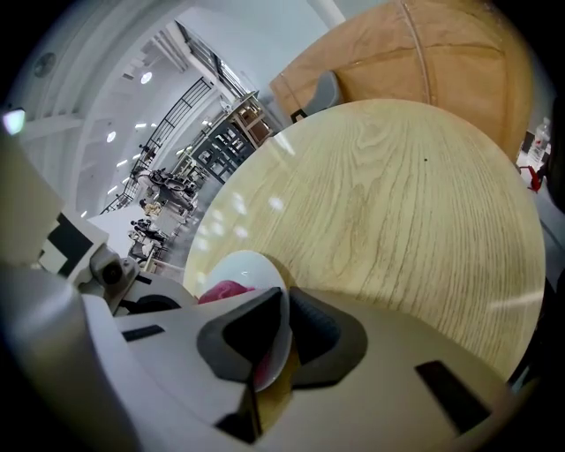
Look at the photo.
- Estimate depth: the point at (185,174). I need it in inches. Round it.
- Around 145 inches.
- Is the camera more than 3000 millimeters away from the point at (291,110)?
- nope
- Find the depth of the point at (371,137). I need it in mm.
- Approximately 150 millimeters.
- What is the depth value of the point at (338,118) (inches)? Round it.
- Its depth is about 9 inches.
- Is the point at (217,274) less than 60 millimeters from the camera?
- nope
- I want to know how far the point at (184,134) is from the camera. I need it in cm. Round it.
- The depth is 334 centimeters.
